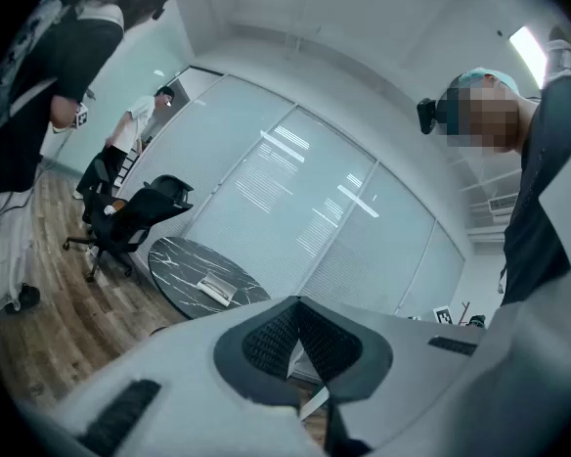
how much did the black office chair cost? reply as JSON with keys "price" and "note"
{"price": null, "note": "can't tell the price from the photo"}
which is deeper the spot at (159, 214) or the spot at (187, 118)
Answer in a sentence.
Between the spot at (159, 214) and the spot at (187, 118), the object deeper in the scene is the spot at (187, 118).
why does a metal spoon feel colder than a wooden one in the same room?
Metal conducts heat away from your hand faster than wood does.
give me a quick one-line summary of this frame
A wide-angle view from a gripper in an office-like room with frosted glass panels, a round dark marble-look table, a black office chair and a few people standing around.
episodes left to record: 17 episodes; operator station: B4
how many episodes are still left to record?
17 episodes
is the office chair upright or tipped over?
upright
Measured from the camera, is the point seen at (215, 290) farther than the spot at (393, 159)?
No
